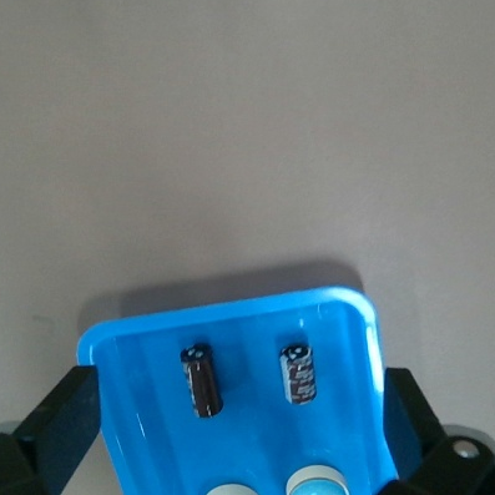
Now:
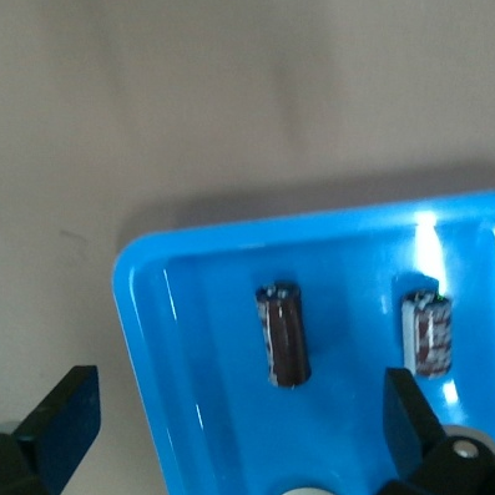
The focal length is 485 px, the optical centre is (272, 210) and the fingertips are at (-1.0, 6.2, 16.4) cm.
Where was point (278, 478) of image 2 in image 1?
[207, 478]
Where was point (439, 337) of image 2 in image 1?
[304, 377]
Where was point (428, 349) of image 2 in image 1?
[298, 385]
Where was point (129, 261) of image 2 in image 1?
[88, 340]
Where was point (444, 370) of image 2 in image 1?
[310, 398]
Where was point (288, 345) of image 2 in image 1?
[205, 389]
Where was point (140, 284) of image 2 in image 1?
[98, 355]
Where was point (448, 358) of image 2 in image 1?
[312, 390]
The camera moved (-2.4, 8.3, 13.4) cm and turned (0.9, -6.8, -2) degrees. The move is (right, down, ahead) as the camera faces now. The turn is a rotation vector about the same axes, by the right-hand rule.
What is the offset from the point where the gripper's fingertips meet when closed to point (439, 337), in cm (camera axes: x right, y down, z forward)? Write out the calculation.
Same point in image 1: (304, 377)
Lens distortion: small
With the camera's turn undone = (304, 377) rotated by (-0.9, 6.8, 2) degrees = (357, 390)
Shift in x = 357 − 439 = -82 px
Pixels from centre = 357 − 272 = 85 px
Depth = (focal length × move right − pixels from centre × move ahead) ÷ shift = (485 × (-2.4) − 85 × 13.4) ÷ (-82) = (-1164 − 1139) ÷ (-82) = -2303 ÷ (-82) = 28.1 cm
Right of the camera = (x − centre x) × depth ÷ focal length = (439 − 272) × 28.1 ÷ 485 = 9.7 cm
Down from the camera = (y − centre y) × depth ÷ focal length = (337 − 210) × 28.1 ÷ 485 = 7.4 cm
Offset = (right, down, depth) − fingertips = (9.7, 7.4, 28.1) − (-1.0, 6.2, 16.4) = (10.7, 1.2, 11.7) cm
Between the fingers? no
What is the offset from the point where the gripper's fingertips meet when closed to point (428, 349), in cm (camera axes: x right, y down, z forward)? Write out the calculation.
Same point in image 1: (298, 385)
Lens distortion: small
With the camera's turn undone = (298, 385) rotated by (-0.9, 6.8, 2) degrees = (350, 398)
Shift in x = 350 − 428 = -78 px
Pixels from centre = 350 − 272 = 78 px
Depth = (focal length × move right − pixels from centre × move ahead) ÷ shift = (485 × (-2.4) − 78 × 13.4) ÷ (-78) = (-1164 − 1045.2) ÷ (-78) = -2209.2 ÷ (-78) = 28.3 cm
Right of the camera = (x − centre x) × depth ÷ focal length = (428 − 272) × 28.3 ÷ 485 = 9.1 cm
Down from the camera = (y − centre y) × depth ÷ focal length = (349 − 210) × 28.3 ÷ 485 = 8.1 cm
Offset = (right, down, depth) − fingertips = (9.1, 8.1, 28.3) − (-1.0, 6.2, 16.4) = (10.1, 1.9, 11.9) cm
Between the fingers? no
